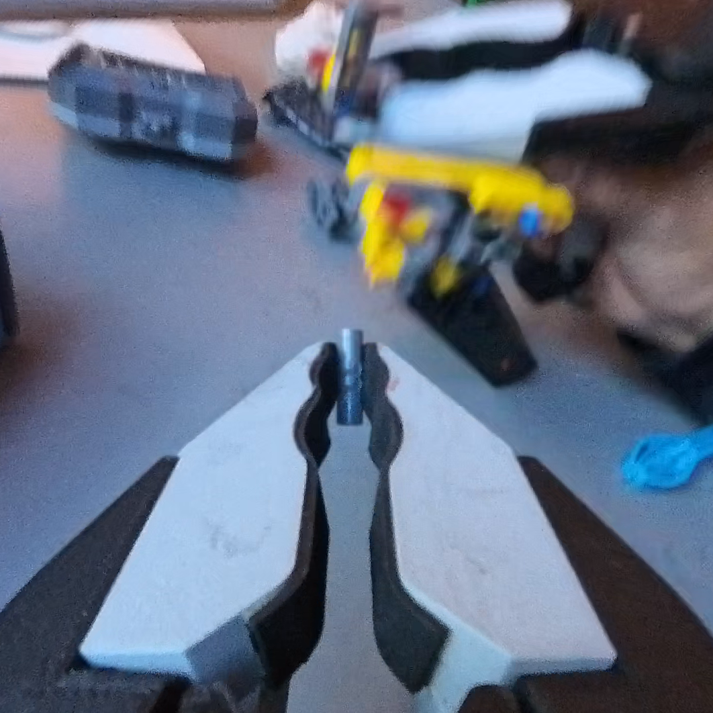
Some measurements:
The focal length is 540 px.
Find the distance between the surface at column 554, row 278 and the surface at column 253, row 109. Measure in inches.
roughly 7.3 in
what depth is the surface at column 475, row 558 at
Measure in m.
Around 0.074 m.
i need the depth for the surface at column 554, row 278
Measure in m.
Close to 0.275 m.
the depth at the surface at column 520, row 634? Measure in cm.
It's roughly 6.4 cm from the lens.
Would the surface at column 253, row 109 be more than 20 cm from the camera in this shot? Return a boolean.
True
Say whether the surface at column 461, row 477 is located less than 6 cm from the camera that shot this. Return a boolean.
False
